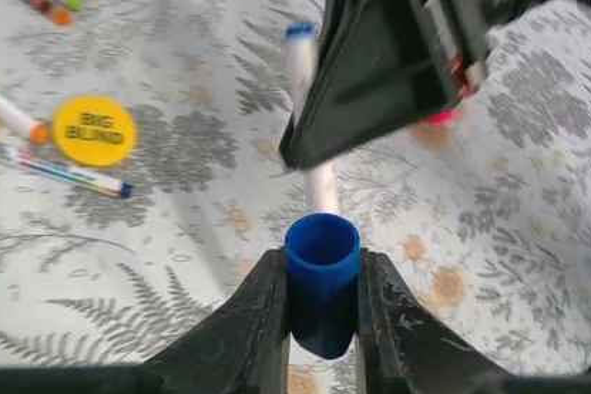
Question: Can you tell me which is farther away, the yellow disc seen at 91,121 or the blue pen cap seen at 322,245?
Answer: the yellow disc

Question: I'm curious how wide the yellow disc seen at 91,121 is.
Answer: ~2.0 in

